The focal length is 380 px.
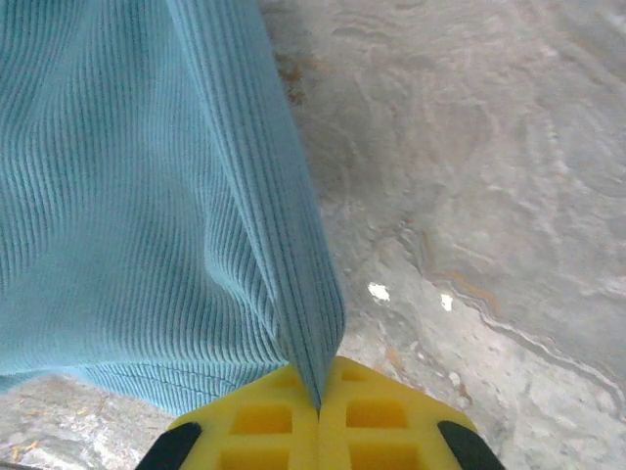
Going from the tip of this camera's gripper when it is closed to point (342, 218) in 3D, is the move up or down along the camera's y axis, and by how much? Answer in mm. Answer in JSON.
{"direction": "up", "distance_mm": 41}

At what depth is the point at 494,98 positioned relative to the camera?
4.52 inches

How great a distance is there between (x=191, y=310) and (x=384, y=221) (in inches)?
2.75

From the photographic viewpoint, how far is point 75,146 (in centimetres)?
13.1

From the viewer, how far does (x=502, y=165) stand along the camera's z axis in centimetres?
12.0

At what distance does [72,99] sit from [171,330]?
84 mm

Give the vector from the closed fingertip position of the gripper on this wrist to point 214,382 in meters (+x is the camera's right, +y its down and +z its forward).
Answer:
(-0.037, 0.017, 0.043)

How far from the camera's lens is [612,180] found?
0.12 m

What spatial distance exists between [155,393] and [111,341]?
0.04 meters

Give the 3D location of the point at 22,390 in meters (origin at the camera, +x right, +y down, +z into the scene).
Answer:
(-0.133, 0.070, 0.172)

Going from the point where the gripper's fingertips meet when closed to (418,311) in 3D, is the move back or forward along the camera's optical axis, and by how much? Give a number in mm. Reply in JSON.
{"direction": "forward", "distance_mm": 44}

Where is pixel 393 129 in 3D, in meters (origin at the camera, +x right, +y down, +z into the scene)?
(0.025, -0.033, 0.121)

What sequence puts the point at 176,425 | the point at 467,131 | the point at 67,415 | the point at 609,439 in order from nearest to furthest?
the point at 176,425 < the point at 467,131 < the point at 609,439 < the point at 67,415

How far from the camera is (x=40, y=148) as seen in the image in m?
0.13

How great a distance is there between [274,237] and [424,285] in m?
0.07

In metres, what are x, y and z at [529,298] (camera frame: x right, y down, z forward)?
(0.074, 0.022, 0.131)

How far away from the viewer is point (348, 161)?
0.12m

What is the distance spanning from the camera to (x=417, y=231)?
12.9 cm

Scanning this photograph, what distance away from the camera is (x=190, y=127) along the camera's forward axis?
123mm

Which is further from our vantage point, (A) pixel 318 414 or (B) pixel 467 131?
(B) pixel 467 131

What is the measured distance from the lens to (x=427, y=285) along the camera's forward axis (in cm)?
13.4

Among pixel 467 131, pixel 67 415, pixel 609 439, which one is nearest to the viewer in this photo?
pixel 467 131

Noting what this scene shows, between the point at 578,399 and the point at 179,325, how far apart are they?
146mm

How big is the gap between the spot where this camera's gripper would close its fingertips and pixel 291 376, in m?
0.01

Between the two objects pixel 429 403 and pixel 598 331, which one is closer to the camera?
pixel 429 403

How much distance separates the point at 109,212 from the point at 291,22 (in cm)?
9.0

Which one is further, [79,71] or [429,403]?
[79,71]
